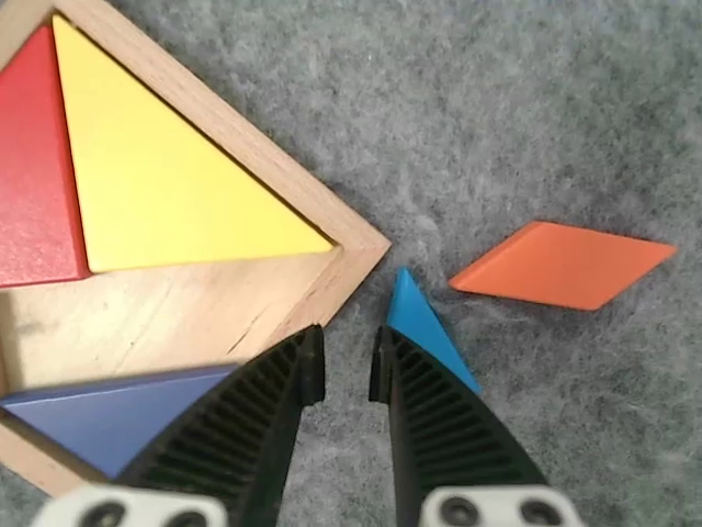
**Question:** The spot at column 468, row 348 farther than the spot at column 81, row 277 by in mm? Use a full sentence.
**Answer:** Depth-wise, the spot at column 468, row 348 exceeds the spot at column 81, row 277 by 25 millimeters.

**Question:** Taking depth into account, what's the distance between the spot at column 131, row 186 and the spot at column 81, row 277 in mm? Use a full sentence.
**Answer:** Taking depth into account, the spot at column 131, row 186 and the spot at column 81, row 277 are 29 millimeters apart.

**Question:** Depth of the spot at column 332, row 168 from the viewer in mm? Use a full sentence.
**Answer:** Seen from the camera, the spot at column 332, row 168 lies at a depth of 152 millimeters.

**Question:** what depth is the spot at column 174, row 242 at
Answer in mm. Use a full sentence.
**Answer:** The spot at column 174, row 242 is at a depth of 140 millimeters.

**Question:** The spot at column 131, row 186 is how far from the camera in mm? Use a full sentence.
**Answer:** Seen from the camera, the spot at column 131, row 186 lies at a depth of 137 millimeters.

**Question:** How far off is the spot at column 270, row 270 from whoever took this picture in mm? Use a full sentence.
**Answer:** The spot at column 270, row 270 has a depth from the camera of 150 millimeters.

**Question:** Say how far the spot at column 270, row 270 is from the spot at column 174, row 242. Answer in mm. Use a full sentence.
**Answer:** The spot at column 270, row 270 and the spot at column 174, row 242 sit about 28 millimeters from each other.

